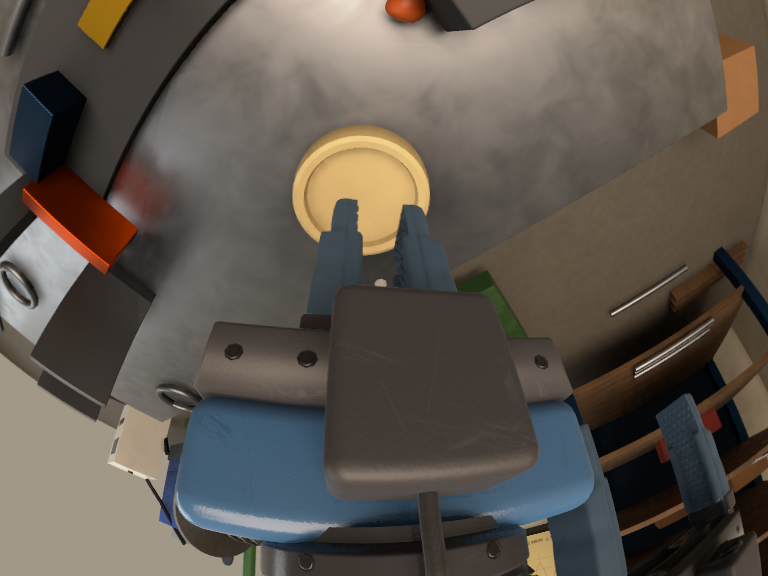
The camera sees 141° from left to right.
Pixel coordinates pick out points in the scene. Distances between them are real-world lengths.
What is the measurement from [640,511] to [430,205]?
266.4cm

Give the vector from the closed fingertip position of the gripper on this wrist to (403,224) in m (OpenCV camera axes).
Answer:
(0.012, 0.003, -0.016)

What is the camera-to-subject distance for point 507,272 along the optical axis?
56.56 inches

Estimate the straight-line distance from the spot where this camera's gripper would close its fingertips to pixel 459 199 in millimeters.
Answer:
168

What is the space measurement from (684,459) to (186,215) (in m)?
0.470

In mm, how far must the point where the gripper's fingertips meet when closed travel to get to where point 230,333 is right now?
102

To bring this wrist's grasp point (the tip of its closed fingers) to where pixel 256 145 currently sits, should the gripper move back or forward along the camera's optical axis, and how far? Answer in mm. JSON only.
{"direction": "forward", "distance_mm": 87}

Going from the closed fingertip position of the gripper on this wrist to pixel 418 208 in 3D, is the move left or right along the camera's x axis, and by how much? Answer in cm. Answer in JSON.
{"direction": "right", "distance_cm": 2.0}

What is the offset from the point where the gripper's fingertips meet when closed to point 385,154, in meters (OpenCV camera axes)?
(0.005, -0.077, 0.085)

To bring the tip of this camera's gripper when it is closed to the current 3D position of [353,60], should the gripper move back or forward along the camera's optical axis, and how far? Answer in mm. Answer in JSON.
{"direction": "forward", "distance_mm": 43}

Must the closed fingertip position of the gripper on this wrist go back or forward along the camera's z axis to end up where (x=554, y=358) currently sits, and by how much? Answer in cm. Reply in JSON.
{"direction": "back", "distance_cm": 7.7}

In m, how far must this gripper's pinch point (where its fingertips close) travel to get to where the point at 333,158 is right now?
0.120

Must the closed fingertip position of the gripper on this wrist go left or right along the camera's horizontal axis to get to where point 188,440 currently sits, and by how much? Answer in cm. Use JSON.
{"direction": "left", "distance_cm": 3.6}

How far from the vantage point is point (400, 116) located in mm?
234

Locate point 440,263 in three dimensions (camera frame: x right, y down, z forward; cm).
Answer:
(2.1, -0.9, 11.6)

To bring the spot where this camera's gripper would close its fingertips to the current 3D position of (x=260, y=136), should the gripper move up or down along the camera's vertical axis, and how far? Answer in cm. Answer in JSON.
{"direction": "up", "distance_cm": 10.1}

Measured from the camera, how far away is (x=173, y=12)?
0.133m

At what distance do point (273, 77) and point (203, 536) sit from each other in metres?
3.038

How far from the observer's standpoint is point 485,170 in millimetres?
271

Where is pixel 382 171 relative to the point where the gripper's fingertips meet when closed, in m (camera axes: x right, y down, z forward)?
(0.002, -0.067, 0.097)
